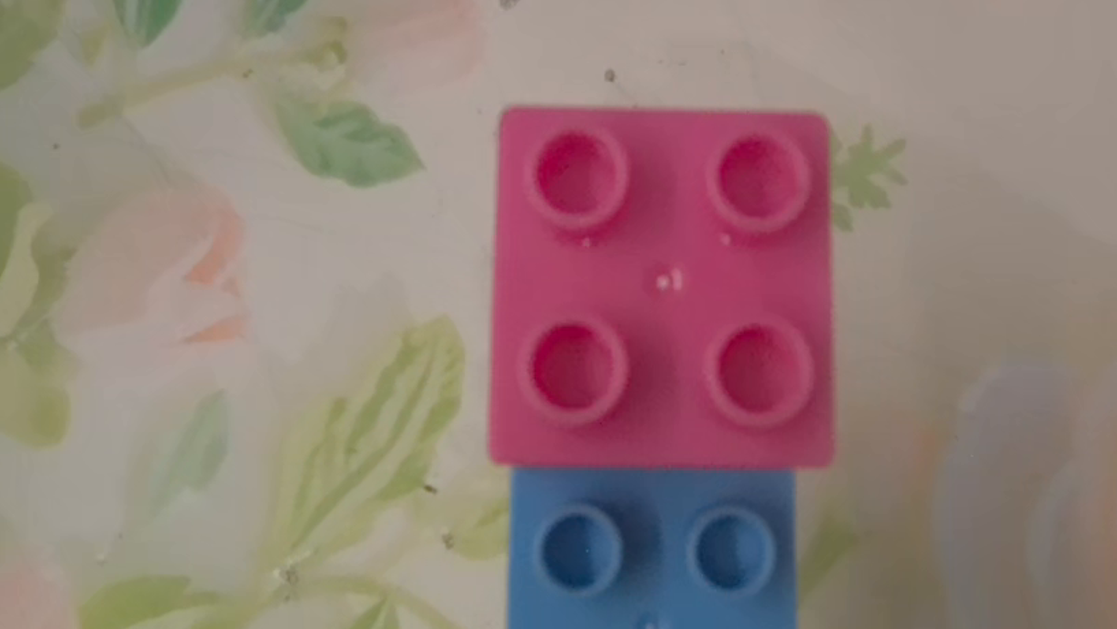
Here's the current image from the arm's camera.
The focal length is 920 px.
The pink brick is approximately 1.4 inches in width.
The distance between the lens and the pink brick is 3.8 inches.
